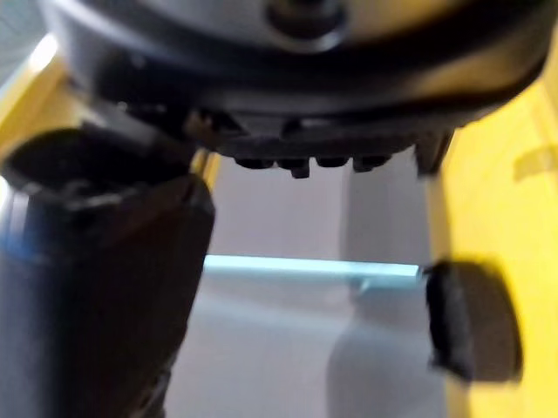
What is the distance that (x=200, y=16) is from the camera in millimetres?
44

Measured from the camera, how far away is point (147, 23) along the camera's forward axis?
0.147 feet

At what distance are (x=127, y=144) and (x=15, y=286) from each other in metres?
0.033

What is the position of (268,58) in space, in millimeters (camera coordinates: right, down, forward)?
(-3, -29, 48)

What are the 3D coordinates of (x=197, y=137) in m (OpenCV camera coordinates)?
(-0.021, -0.019, 0.065)

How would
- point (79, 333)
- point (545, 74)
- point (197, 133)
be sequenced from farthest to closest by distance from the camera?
point (545, 74) → point (197, 133) → point (79, 333)

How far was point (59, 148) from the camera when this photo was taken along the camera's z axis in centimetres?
5.3

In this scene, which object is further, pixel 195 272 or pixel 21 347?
pixel 195 272

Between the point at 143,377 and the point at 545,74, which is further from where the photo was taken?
the point at 545,74

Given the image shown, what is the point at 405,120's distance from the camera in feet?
0.186

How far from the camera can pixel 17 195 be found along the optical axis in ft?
0.132

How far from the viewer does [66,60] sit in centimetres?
5.3

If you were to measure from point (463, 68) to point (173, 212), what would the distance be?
6.6cm

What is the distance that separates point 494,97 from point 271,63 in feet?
0.153

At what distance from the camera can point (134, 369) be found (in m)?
0.062

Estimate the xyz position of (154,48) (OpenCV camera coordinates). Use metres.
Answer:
(-0.023, -0.030, 0.047)

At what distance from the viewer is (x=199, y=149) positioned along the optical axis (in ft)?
0.230

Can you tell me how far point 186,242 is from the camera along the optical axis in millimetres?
67

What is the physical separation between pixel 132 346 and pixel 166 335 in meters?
0.012

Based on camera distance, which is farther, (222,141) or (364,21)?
(222,141)

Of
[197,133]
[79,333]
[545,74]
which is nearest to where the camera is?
[79,333]

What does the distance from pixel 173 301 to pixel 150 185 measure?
3.1cm

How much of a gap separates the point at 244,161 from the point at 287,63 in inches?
2.01
